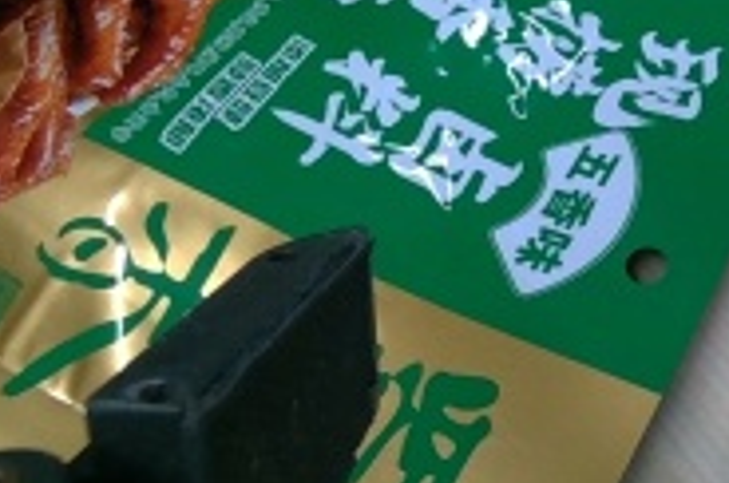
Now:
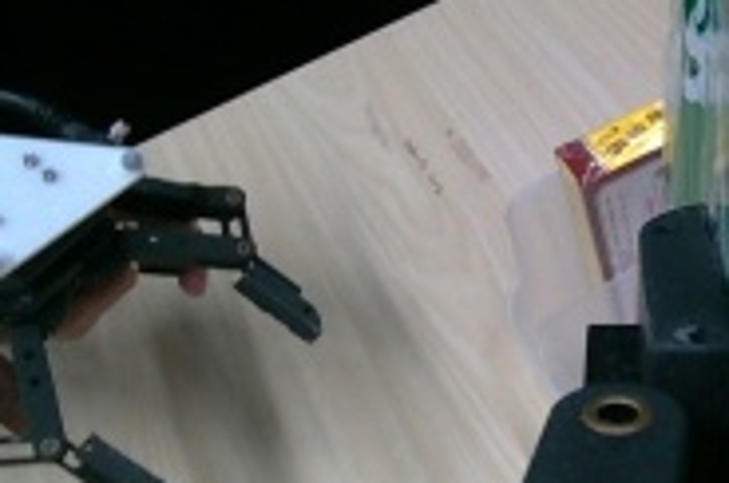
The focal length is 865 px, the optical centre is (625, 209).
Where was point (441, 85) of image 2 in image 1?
out of view
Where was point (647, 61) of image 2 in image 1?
out of view
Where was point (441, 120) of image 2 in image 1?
out of view
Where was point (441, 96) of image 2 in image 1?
out of view
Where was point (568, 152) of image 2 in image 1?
out of view
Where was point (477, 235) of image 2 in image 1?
out of view
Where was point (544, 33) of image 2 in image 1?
out of view
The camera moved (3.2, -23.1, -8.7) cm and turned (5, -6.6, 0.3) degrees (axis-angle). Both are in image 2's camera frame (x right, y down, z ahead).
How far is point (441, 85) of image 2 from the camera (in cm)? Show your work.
Same point in image 1: out of view, so can't triangulate
Depth ~ 53.8 cm
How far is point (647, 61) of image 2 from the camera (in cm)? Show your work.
Same point in image 1: out of view, so can't triangulate
Depth ~ 52.8 cm
